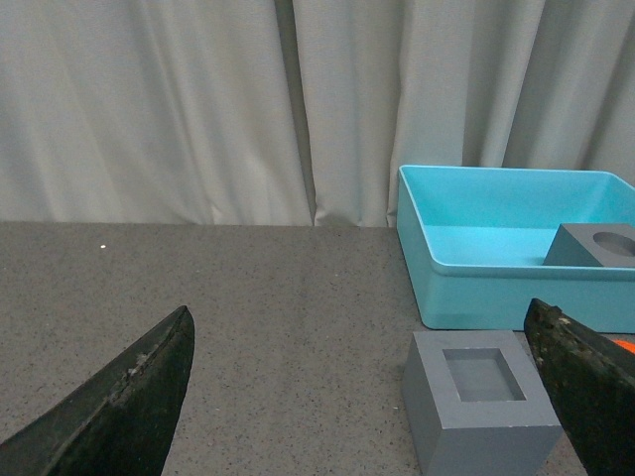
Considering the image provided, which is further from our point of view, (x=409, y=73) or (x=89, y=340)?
(x=409, y=73)

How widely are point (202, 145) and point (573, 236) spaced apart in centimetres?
50.1

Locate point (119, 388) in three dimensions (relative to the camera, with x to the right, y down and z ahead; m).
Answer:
(-0.035, 0.025, 0.069)

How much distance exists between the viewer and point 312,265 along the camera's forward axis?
0.555m

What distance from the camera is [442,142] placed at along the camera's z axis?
1.853ft

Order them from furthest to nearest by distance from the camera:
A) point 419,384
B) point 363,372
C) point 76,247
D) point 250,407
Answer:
point 76,247 → point 363,372 → point 250,407 → point 419,384

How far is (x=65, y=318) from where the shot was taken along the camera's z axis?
0.463m

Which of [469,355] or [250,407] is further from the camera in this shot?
[250,407]

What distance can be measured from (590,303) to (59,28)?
2.280 ft

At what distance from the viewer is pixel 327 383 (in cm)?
39.5

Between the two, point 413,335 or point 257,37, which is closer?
point 413,335

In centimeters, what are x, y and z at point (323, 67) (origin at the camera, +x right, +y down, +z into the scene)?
(0.8, -21.7, 48.6)

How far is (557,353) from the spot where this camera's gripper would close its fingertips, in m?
0.046

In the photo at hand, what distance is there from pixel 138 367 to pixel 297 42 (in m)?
0.492

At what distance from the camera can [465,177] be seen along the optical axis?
59.6cm

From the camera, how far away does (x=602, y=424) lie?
7.6cm

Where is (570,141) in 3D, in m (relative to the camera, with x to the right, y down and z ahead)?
(0.381, -0.155, 0.590)

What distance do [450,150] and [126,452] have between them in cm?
58.0

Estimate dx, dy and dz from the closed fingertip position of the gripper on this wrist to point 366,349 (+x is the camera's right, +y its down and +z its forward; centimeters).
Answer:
(4.4, 9.6, 32.9)

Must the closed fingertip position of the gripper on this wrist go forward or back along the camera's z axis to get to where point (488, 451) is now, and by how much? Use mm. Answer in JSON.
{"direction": "forward", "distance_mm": 189}

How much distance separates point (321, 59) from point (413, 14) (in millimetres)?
117

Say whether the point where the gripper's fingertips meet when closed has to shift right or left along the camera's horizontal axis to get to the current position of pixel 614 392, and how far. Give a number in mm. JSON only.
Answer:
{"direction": "right", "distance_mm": 45}

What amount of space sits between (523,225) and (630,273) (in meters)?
0.255

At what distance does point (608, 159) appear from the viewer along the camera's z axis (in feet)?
2.005

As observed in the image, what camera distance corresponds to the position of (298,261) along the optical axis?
1.847 feet

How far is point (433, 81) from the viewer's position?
1.665 ft

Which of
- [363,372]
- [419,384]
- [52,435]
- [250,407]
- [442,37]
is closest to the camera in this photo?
[52,435]
